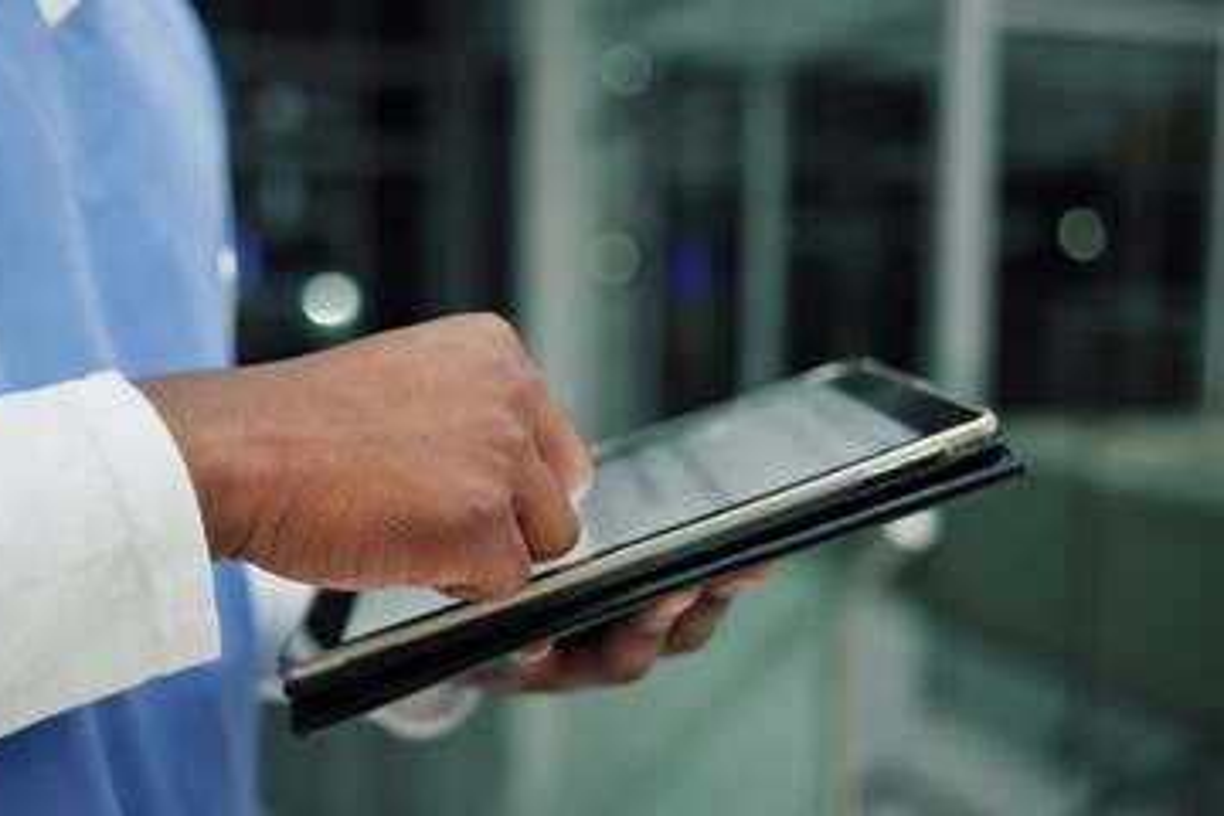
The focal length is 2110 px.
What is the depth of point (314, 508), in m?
0.56
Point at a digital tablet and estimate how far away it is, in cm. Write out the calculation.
Pixel: (664, 525)
Edges: (290, 681), (984, 409)
Apparent span = √((984 - 290)² + (681 - 409)²) = 745 px
Real span ≈ 22.2 cm
Depth = focal length × real span / apparent span = 2110 × 22.2 / 745 = 62.9 cm
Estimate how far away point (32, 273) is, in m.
0.66
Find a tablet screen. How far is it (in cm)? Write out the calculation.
Pixel: (698, 477)
Edges: (345, 627), (923, 423)
Apparent span = √((923 - 345)² + (627 - 423)²) = 613 px
Real span ≈ 20.2 cm
Depth = focal length × real span / apparent span = 2110 × 20.2 / 613 = 69.5 cm
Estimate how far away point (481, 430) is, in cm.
57.9
